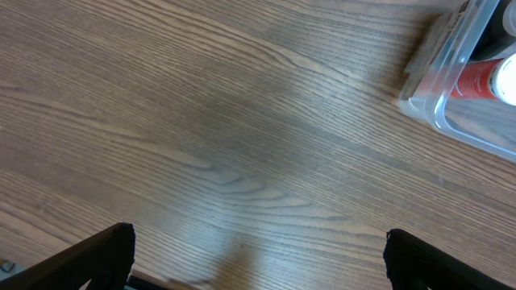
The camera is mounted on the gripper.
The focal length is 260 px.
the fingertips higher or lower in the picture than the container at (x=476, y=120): Lower.
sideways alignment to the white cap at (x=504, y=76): 15.2 cm right.
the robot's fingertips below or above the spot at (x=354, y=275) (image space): Above.
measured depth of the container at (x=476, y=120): 29.5 cm.
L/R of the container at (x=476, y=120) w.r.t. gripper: Right.
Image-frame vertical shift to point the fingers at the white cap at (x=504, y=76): Up.
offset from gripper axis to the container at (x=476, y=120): 24.7 cm right, 3.1 cm down.
